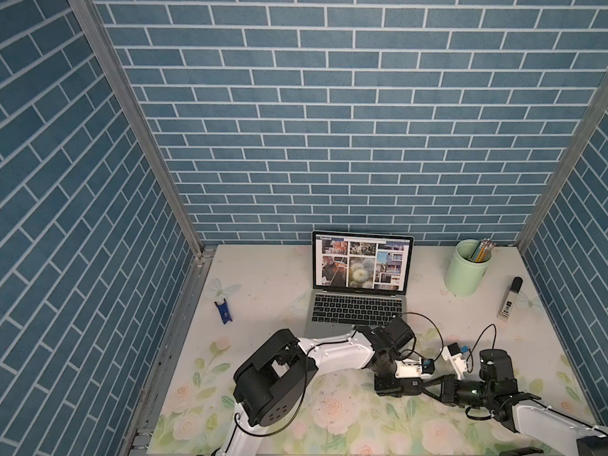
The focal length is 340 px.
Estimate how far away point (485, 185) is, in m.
1.07
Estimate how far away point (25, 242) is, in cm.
59.5
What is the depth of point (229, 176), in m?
1.04
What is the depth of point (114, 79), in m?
0.81
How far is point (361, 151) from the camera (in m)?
0.98
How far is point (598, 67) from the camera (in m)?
0.82
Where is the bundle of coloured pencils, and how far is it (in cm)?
(482, 252), 100.5 cm
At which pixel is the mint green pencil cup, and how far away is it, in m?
(464, 277), 1.055 m
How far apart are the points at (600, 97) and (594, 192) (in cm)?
23.3
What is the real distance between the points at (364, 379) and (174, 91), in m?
0.89
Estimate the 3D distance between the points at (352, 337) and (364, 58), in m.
0.65
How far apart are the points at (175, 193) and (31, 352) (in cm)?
61.8
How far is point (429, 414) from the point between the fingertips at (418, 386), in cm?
8.1
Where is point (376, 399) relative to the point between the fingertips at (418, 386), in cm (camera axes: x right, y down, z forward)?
-10.5, 4.4, 3.3
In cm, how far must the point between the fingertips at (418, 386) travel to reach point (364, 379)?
15.2
